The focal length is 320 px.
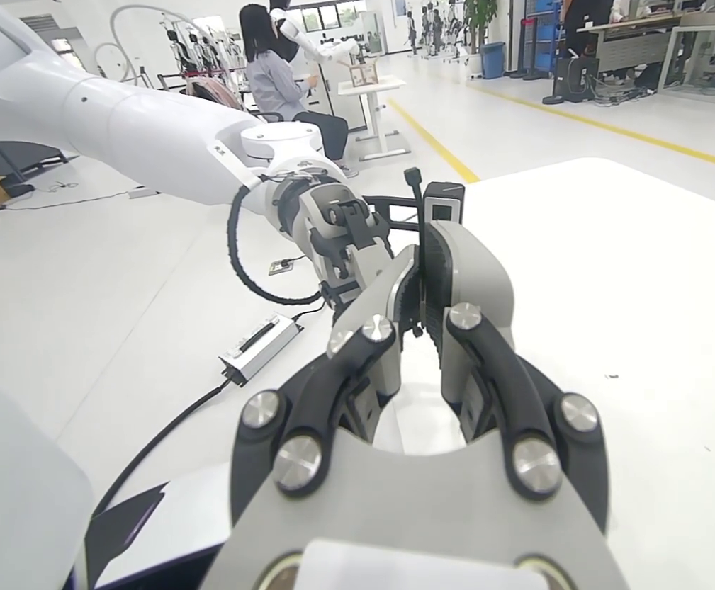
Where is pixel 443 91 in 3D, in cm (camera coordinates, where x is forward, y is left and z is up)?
(436.1, -134.7, 322.5)

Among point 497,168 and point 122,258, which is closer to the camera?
point 497,168

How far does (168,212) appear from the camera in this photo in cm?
285.0

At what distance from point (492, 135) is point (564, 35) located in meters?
1.918

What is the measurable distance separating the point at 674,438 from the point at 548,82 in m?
5.194

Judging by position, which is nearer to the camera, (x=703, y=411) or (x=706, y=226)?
(x=703, y=411)

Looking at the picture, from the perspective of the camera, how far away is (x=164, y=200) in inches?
121.95

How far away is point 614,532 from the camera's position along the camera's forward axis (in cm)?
21.5

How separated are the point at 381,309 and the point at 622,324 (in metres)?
0.359

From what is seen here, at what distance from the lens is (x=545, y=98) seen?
3.014 metres

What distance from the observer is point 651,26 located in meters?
2.395

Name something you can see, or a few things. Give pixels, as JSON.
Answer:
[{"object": "zip tie", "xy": [414, 176]}]

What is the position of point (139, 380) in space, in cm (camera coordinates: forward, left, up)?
(148.7, 79.9, -29.7)

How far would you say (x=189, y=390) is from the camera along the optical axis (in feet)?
4.512

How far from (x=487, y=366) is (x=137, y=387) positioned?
1639 mm

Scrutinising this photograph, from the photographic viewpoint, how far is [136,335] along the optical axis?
1715 mm

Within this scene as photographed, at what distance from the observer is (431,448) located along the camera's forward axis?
0.957 feet

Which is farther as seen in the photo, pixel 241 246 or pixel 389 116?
pixel 389 116
